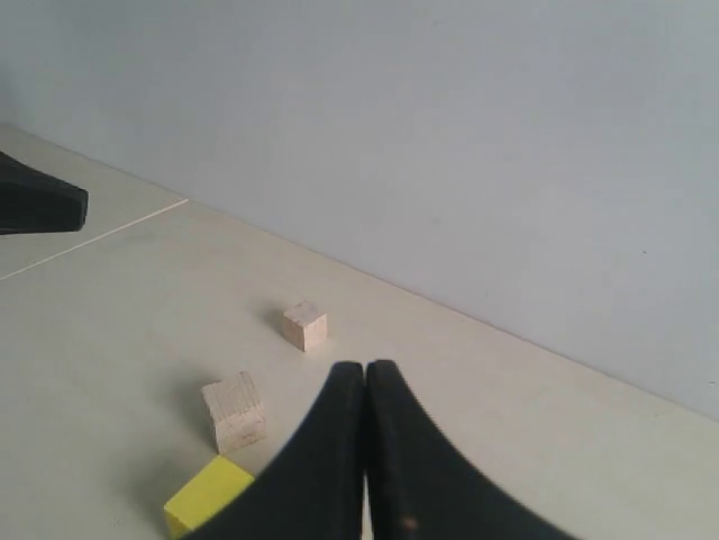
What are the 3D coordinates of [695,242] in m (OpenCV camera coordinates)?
(0.318, -0.005, 0.527)

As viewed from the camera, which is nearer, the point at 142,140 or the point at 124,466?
the point at 124,466

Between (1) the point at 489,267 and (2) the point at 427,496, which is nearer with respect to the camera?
(2) the point at 427,496

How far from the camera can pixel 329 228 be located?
0.834 meters

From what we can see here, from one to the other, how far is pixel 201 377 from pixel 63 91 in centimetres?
80.0

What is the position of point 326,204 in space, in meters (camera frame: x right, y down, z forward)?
(-0.046, -0.064, 0.813)

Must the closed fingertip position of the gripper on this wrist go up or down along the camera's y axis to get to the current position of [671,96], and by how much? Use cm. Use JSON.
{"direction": "up", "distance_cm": 16.5}

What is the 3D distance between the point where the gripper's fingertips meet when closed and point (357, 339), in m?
0.587

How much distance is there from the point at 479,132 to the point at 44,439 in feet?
1.826

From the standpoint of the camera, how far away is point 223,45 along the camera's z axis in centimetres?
79.5

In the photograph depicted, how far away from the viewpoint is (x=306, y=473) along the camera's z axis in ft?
0.249

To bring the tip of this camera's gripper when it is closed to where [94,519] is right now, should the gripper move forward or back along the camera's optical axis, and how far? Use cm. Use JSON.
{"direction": "forward", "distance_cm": 37.3}

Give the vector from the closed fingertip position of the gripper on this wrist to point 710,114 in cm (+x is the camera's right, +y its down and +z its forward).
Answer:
(29.7, -14.6, 35.3)

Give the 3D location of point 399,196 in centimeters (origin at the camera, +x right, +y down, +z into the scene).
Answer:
(5.4, -6.7, 72.1)

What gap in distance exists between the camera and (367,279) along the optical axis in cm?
81.5

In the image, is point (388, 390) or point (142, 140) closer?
point (388, 390)

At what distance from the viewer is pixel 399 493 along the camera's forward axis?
0.070m

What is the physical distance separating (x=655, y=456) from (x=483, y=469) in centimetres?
17.4

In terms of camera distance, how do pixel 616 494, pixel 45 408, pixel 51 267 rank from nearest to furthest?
pixel 616 494 → pixel 45 408 → pixel 51 267

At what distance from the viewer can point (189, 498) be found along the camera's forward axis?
0.442 m

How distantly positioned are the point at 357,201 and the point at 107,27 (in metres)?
0.550

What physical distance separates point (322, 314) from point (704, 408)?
16.98 inches

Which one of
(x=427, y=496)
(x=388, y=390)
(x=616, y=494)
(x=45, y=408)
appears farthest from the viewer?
(x=45, y=408)

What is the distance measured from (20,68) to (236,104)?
68.5cm

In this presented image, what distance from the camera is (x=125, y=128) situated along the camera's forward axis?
41.71 inches

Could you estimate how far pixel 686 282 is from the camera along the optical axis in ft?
1.800

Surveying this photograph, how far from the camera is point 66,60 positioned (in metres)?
1.075
